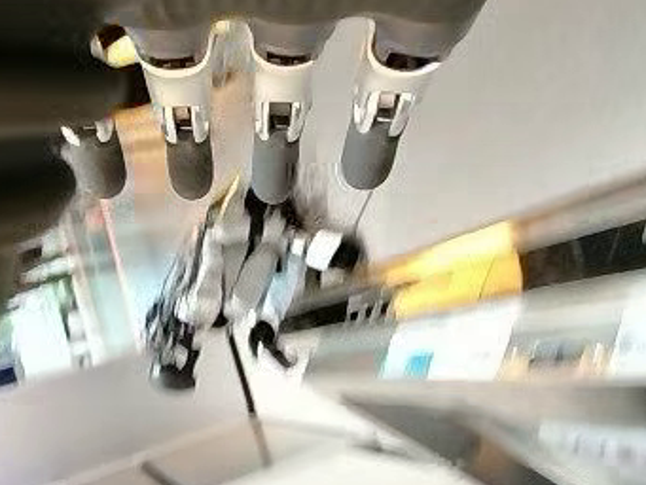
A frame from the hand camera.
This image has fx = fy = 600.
How far does the camera sit from pixel column 645, row 410, in metres?
0.097 metres
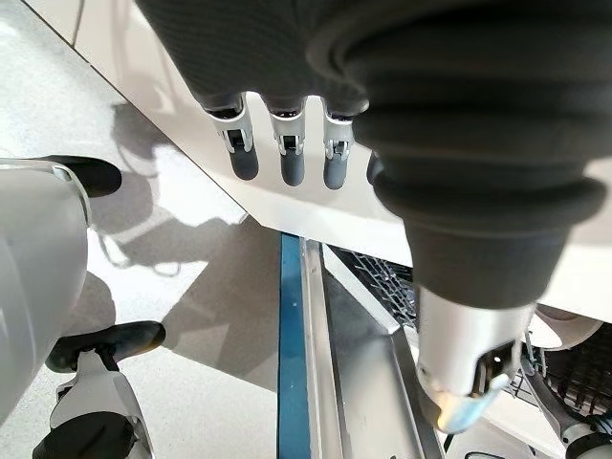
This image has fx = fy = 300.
How far does the camera sit from pixel column 248, row 437, in metres?
0.853 metres
